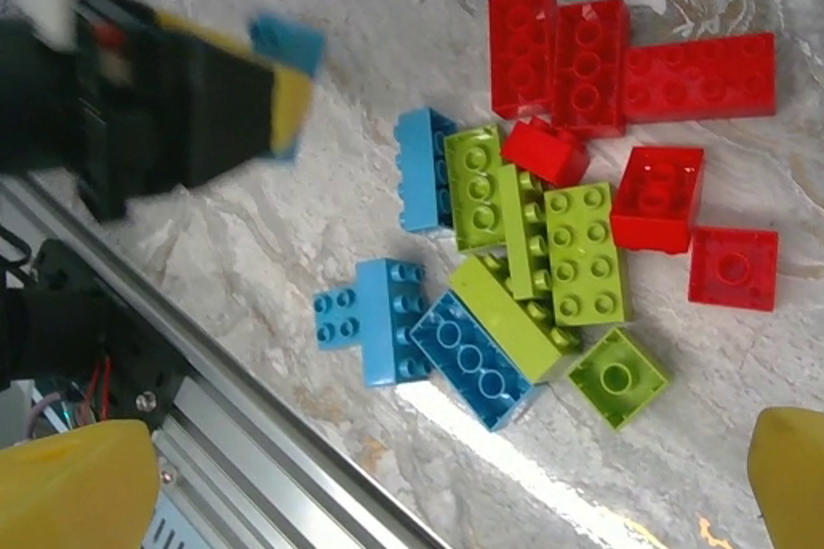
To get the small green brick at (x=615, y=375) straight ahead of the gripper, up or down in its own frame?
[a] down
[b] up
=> [a] down
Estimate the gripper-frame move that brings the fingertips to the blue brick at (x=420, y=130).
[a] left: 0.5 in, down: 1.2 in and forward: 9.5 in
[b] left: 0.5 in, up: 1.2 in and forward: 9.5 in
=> [a] left: 0.5 in, down: 1.2 in and forward: 9.5 in
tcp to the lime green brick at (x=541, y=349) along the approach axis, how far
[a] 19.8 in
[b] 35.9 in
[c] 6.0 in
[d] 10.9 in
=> [c] 6.0 in
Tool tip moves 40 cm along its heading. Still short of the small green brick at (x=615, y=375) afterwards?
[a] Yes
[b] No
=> [b] No
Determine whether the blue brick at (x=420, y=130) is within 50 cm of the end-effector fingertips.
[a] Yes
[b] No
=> [a] Yes
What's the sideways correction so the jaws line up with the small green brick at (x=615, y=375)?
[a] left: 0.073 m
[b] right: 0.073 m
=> [b] right: 0.073 m
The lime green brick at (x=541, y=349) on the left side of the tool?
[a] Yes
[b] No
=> [b] No
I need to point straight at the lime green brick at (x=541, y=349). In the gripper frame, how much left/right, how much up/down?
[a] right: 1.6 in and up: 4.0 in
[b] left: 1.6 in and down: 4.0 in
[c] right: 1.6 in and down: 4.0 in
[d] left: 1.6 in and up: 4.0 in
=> [c] right: 1.6 in and down: 4.0 in
